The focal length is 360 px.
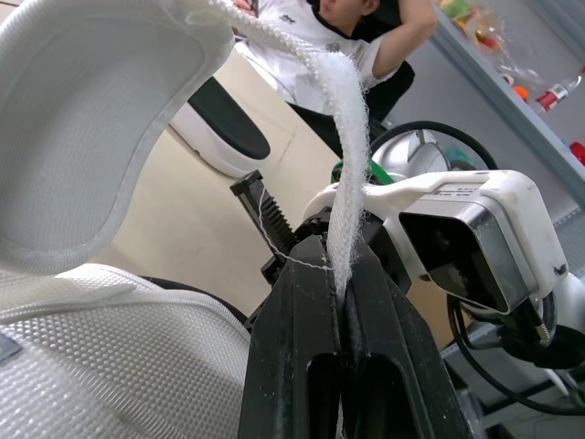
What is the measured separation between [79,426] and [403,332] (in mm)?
71

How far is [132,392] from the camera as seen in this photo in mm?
92

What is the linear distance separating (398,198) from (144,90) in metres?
0.10

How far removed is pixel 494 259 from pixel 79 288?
0.13m

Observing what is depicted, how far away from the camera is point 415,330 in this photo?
6.4 cm

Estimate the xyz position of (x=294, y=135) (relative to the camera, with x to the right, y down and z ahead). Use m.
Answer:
(0.003, -0.119, 0.507)

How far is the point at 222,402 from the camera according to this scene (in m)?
0.11

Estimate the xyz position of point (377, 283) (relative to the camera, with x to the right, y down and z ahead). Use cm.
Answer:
(1.6, 1.2, 6.9)

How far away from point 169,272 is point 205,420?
10.1cm

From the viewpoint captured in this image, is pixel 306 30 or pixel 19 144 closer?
pixel 19 144

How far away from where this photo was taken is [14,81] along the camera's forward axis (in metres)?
0.08

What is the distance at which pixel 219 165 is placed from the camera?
0.29 meters

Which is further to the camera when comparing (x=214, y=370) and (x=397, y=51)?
(x=397, y=51)

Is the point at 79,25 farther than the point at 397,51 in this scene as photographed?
No

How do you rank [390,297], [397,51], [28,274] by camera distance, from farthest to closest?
[397,51]
[28,274]
[390,297]

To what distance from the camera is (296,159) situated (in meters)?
0.45

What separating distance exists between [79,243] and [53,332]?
0.092 feet

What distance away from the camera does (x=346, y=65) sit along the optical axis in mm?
67

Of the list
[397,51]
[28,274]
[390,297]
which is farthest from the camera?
[397,51]

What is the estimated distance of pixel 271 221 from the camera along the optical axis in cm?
15.8

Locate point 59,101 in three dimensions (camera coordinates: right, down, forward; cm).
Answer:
(-5.9, -3.1, 9.1)

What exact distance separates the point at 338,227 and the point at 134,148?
0.258 feet

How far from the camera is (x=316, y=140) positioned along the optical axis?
1.903 feet
